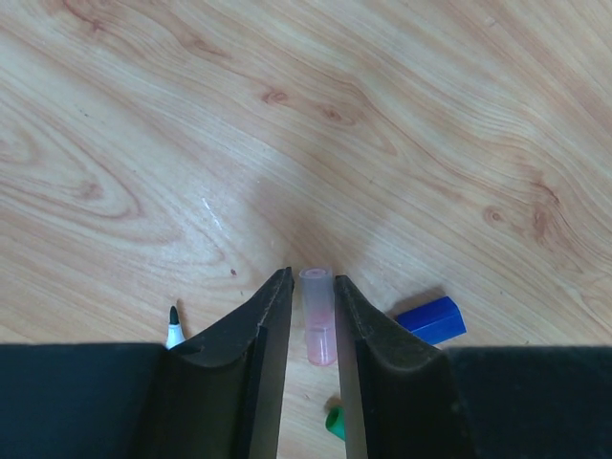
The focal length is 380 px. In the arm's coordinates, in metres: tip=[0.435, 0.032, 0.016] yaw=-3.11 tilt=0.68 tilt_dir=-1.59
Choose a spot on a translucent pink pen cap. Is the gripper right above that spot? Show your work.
Translucent pink pen cap: at (317, 316)
Going straight down, the gripper lands at: (310, 279)
Offset right in the picture ≈ 0.003 m
Offset up in the picture ≈ -0.016 m
Picture right, in the arm's axes = (cos(yaw), sin(yaw)) = (cos(-3.11), sin(-3.11)) = (-1.000, -0.032)
Picture up, in the arm's axes = (-sin(yaw), cos(yaw)) = (0.032, -1.000)
Move = offset right * picture right + offset up * picture up = 0.003 * (-1.000, -0.032) + (-0.016) * (0.032, -1.000) = (-0.004, 0.016) m
Goal = tip + move = (0.435, 0.032) + (-0.004, 0.016) = (0.431, 0.048) m
Distance to move = sqrt((-0.004)^2 + 0.016^2) = 0.016 m
Lined up (within 0.02 m)? 0.016 < 0.02, so yes
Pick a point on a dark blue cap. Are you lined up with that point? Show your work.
Dark blue cap: at (430, 320)
Going straight down, the gripper lands at: (310, 279)
Offset right in the picture ≈ 0.048 m
Offset up in the picture ≈ -0.014 m
Picture right, in the arm's axes = (cos(yaw), sin(yaw)) = (cos(-3.11), sin(-3.11)) = (-1.000, -0.032)
Picture up, in the arm's axes = (-sin(yaw), cos(yaw)) = (0.032, -1.000)
Move = offset right * picture right + offset up * picture up = 0.048 * (-1.000, -0.032) + (-0.014) * (0.032, -1.000) = (-0.048, 0.012) m
Goal = tip + move = (0.435, 0.032) + (-0.048, 0.012) = (0.387, 0.044) m
Distance to move = sqrt((-0.048)^2 + 0.012^2) = 0.049 m
Lined up (within 0.02 m)? 0.049 >= 0.02, so no
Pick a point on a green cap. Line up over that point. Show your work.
Green cap: at (334, 421)
Going straight down, the gripper lands at: (310, 279)
Offset right in the picture ≈ 0.012 m
Offset up in the picture ≈ -0.063 m
Picture right, in the arm's axes = (cos(yaw), sin(yaw)) = (cos(-3.11), sin(-3.11)) = (-1.000, -0.032)
Picture up, in the arm's axes = (-sin(yaw), cos(yaw)) = (0.032, -1.000)
Move = offset right * picture right + offset up * picture up = 0.012 * (-1.000, -0.032) + (-0.063) * (0.032, -1.000) = (-0.014, 0.063) m
Goal = tip + move = (0.435, 0.032) + (-0.014, 0.063) = (0.421, 0.095) m
Distance to move = sqrt((-0.014)^2 + 0.063^2) = 0.065 m
Lined up already (within 0.02 m)? 0.065 >= 0.02, so no
